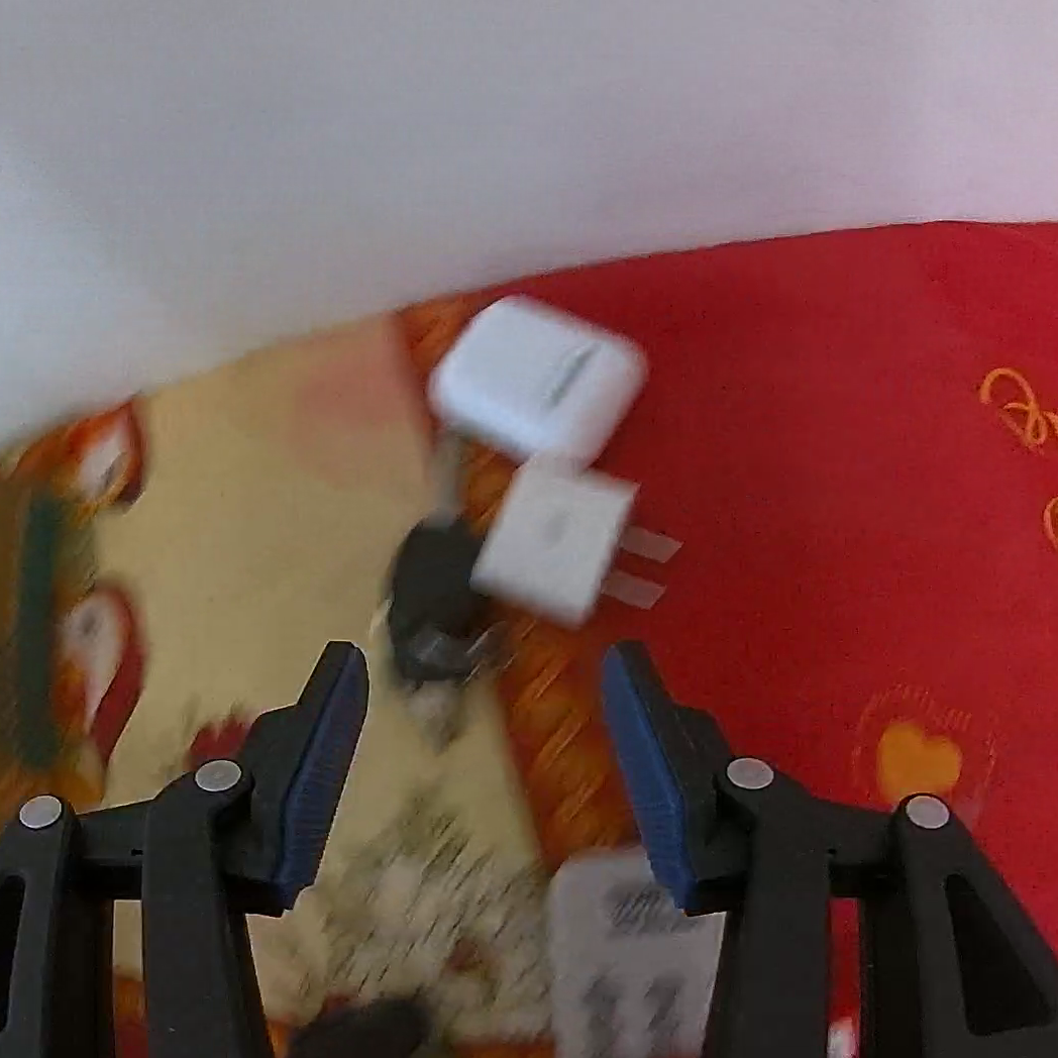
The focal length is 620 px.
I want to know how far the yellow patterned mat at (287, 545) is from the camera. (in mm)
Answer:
188mm
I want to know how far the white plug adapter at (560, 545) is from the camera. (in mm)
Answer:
151mm
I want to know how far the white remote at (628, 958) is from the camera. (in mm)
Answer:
115mm
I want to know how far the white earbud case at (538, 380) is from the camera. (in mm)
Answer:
167mm
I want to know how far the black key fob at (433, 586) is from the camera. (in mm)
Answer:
163mm
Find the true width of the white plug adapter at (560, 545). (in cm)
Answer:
3.1cm
